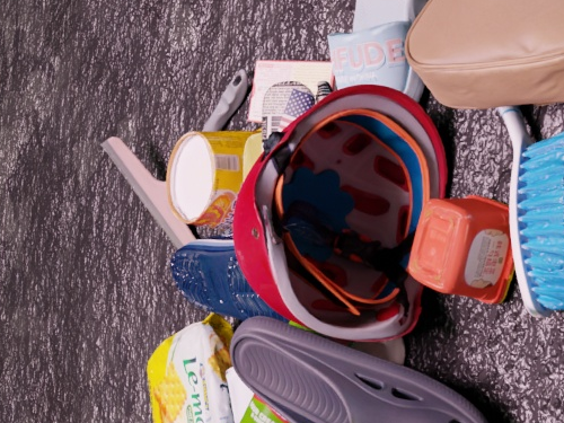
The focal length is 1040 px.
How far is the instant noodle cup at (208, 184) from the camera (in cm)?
123.2
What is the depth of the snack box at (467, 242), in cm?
93.7
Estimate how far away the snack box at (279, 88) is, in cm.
120.8
